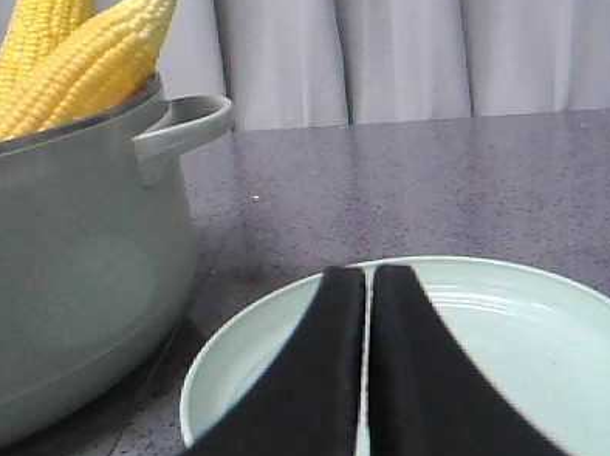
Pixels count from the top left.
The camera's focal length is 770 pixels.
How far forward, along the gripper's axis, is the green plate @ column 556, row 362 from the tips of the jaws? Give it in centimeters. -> 18.0cm
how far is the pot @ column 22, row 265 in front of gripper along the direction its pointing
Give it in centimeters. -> 15.7cm
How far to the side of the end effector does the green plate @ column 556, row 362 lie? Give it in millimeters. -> right: 84mm
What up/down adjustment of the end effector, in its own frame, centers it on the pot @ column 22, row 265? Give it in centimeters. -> down: 8.3cm
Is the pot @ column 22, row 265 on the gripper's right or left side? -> left
